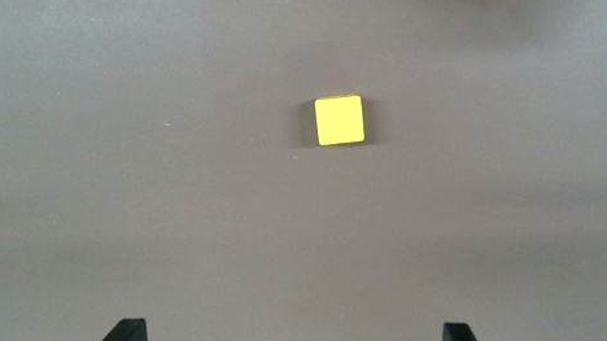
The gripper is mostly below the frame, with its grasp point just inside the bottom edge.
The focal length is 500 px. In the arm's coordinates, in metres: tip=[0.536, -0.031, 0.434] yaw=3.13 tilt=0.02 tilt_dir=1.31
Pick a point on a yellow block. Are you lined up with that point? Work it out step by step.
Yellow block: at (339, 114)
Spot straight below the gripper: (321, 152)
Error right in the image ≈ 0.020 m
Error up in the image ≈ 0.047 m
Image right, in the arm's axes = (cos(yaw), sin(yaw)) = (cos(3.13), sin(3.13)) = (-1.000, 0.012)
Image up, in the arm's axes = (-sin(yaw), cos(yaw)) = (-0.012, -1.000)
Move = error right × image right + error up × image up = 0.020 × (-1.000, 0.012) + 0.047 × (-0.012, -1.000) = (-0.021, -0.047) m
Goal = tip + move = (0.536, -0.031) + (-0.021, -0.047) = (0.515, -0.078) m
Distance to move = √((-0.021)² + (-0.047)²) = 0.051 m
Lined up (within 0.02 m)? 0.051 ≥ 0.02, so no
